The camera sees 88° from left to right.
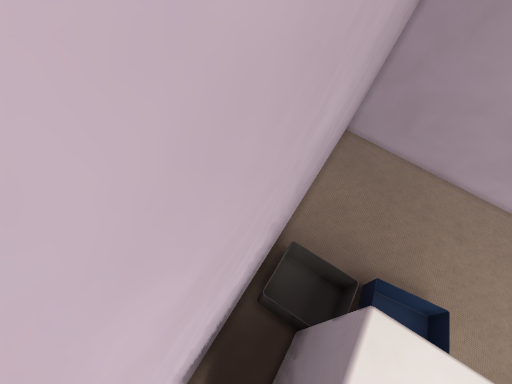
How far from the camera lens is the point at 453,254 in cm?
158.4

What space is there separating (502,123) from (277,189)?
181.5 centimetres

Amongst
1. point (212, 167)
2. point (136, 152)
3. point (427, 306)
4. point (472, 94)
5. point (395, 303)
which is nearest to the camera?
point (136, 152)

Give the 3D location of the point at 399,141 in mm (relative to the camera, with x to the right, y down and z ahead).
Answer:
(1021, -359, 1890)

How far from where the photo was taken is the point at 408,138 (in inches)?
72.43

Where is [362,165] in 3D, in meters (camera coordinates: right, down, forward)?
(0.751, -0.187, 1.872)

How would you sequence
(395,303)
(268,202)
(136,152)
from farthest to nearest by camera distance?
(395,303) > (268,202) > (136,152)

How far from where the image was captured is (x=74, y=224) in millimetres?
61

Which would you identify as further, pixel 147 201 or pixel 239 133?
pixel 239 133

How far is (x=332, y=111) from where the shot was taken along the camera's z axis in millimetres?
439

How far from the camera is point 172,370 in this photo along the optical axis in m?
0.387

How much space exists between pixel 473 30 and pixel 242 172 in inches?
68.49

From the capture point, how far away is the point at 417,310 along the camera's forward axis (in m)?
1.360

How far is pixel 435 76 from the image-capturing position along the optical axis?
1.507 m

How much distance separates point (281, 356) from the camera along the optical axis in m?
1.180

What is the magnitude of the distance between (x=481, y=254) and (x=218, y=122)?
209.0 centimetres

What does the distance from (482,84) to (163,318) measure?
1.896 meters

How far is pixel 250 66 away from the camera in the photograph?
0.315 feet

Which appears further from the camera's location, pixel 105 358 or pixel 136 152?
pixel 105 358

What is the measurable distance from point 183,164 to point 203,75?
0.099 feet

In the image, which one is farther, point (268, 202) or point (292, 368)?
point (292, 368)

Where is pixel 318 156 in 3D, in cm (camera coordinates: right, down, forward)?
(18.1, -10.3, 76.9)

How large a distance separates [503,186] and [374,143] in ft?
2.736
